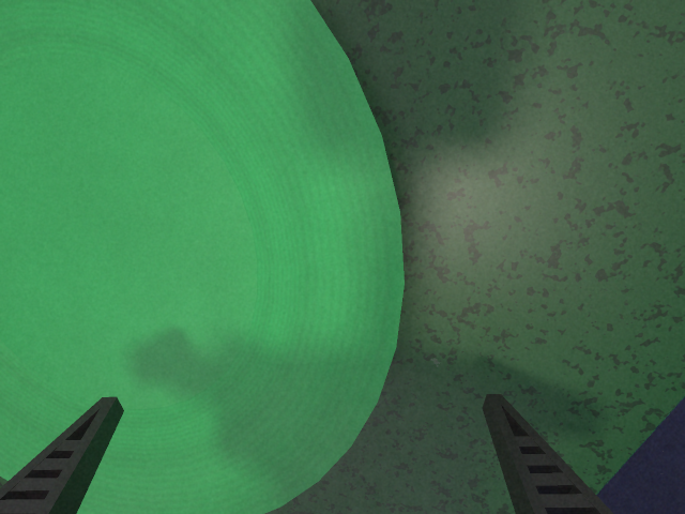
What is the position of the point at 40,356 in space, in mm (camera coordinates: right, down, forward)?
(-125, 41, 161)

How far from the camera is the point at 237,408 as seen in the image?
0.141m

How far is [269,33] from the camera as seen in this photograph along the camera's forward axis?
9.9cm

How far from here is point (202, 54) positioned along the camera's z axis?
0.107 m

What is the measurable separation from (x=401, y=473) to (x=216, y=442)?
0.070 m

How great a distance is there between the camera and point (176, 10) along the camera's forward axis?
4.10 inches

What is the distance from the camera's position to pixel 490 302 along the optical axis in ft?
0.394

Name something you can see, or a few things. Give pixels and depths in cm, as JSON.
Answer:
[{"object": "plate", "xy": [191, 247], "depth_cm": 13.2}]

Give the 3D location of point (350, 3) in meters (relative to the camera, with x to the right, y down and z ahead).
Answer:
(0.002, -0.069, 0.105)

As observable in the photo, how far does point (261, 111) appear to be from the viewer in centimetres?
10.7

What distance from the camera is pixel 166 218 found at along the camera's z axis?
131 mm

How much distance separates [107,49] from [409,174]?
98 millimetres

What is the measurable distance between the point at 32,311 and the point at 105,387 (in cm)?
4.1

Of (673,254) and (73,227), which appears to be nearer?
(673,254)

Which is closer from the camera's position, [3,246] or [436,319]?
[436,319]

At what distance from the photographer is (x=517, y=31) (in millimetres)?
99

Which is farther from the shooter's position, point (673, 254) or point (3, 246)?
point (3, 246)

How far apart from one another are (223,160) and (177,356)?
7.6 cm
